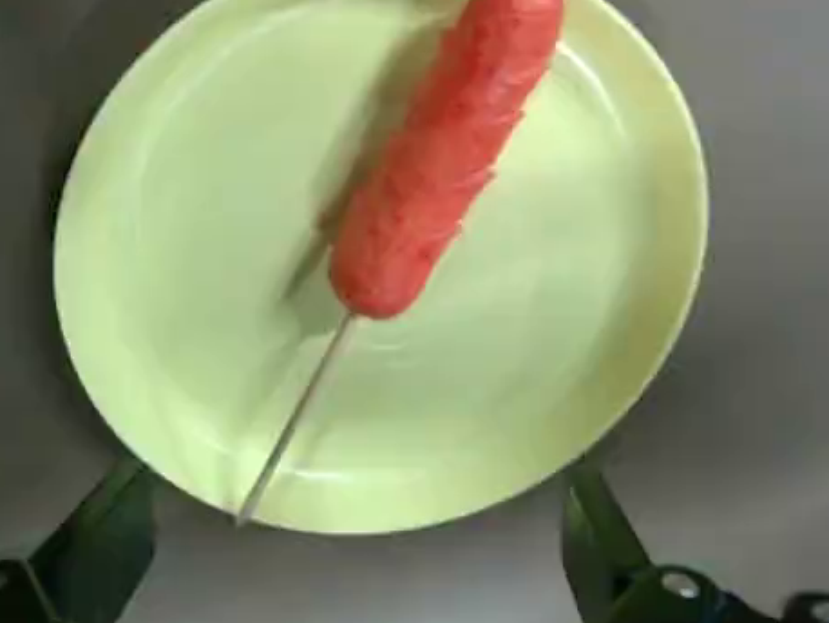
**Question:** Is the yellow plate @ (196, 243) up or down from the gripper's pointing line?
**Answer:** up

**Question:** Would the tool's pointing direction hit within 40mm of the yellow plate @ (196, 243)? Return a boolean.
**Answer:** false

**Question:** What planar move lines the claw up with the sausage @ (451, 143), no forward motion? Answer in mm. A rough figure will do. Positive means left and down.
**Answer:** -20, -74

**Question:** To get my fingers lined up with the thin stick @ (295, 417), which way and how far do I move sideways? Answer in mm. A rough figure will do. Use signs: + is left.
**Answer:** +25

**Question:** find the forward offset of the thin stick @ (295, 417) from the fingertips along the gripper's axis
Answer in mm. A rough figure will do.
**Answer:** 61

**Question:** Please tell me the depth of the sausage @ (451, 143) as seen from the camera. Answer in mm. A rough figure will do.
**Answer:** 167

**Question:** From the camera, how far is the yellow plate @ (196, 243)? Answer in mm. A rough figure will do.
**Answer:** 193

